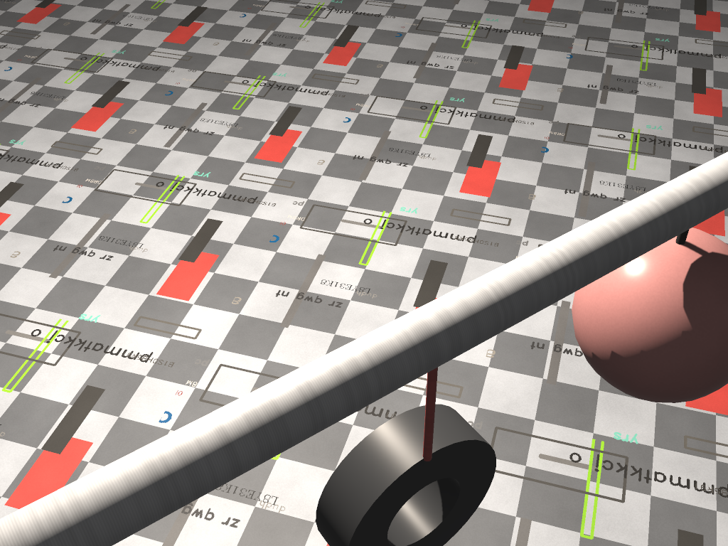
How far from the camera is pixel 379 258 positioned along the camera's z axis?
61.6 centimetres

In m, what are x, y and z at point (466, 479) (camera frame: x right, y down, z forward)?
(0.036, 0.073, 0.299)

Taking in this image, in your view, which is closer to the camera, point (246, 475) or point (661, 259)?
point (661, 259)

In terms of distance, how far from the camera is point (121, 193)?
681mm

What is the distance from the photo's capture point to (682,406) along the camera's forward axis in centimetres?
50.9

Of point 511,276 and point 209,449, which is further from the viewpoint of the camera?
point 511,276

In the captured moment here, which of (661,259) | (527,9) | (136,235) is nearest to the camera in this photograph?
(661,259)

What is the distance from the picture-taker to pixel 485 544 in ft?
1.45

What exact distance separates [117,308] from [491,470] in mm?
350

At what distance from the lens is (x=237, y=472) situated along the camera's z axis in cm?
20.3

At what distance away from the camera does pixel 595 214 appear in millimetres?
653

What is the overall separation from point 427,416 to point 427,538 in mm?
73

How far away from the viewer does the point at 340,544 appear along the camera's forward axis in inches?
11.01

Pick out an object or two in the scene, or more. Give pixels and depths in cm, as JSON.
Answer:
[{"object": "ball", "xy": [660, 321], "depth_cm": 28.5}]

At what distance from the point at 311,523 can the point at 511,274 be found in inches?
10.20

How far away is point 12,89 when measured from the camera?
81.1 centimetres

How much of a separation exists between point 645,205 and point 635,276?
0.04m

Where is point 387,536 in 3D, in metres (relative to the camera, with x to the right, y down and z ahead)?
(0.008, 0.090, 0.288)
